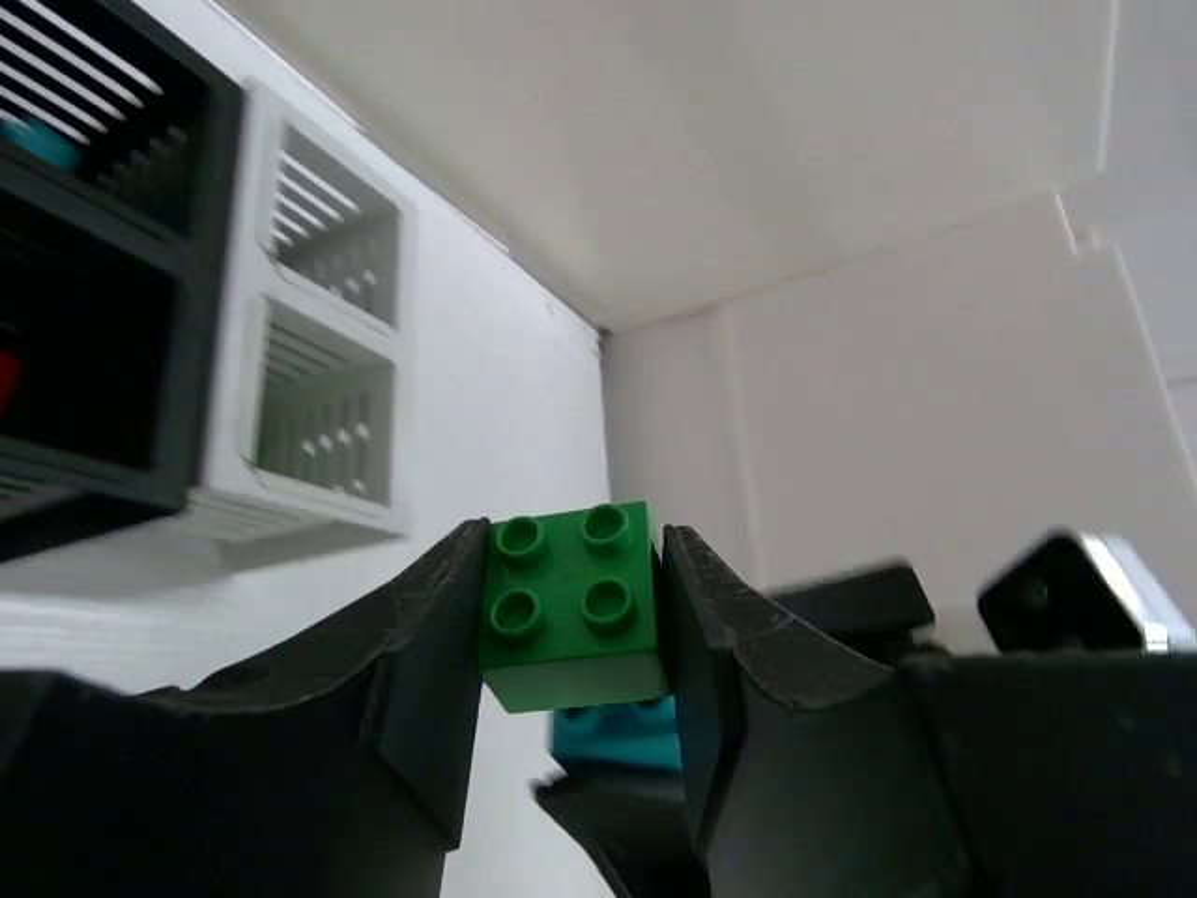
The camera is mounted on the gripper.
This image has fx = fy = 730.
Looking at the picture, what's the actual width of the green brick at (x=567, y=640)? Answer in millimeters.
I'd put it at 29 millimeters.
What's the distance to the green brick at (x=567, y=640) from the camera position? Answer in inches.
Close to 4.8 inches.
